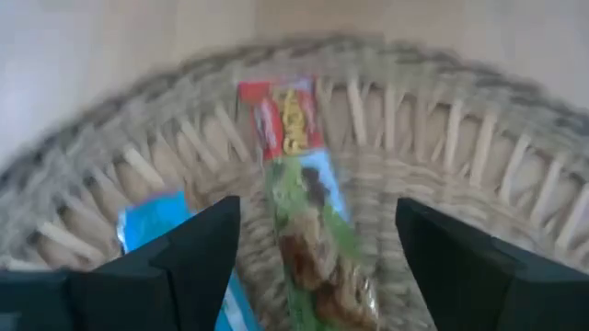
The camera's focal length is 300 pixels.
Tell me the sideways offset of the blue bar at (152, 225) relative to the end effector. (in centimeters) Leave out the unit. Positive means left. 6.3
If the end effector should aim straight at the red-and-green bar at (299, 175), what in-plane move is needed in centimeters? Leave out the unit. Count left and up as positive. [0.8, 0.8]
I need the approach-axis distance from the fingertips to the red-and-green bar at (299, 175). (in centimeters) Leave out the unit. 1.8
